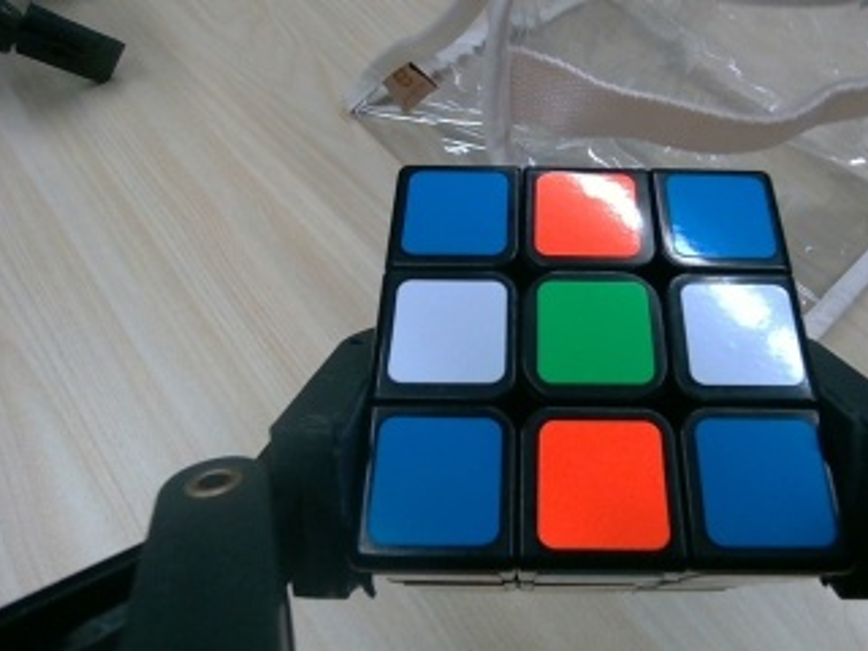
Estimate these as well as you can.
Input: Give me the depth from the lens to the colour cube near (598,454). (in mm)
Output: Looks like 71 mm.
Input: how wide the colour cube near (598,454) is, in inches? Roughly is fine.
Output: 2 in wide.
